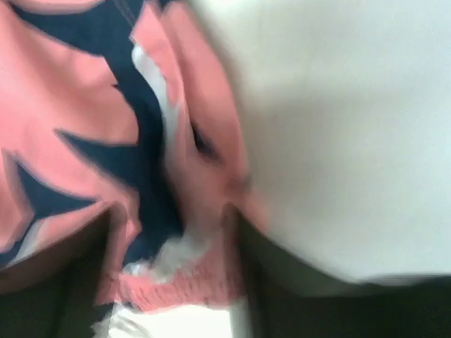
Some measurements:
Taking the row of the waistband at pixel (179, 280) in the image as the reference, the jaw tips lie above it.
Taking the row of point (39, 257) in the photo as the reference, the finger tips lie above it.
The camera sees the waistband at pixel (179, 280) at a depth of 7 inches.
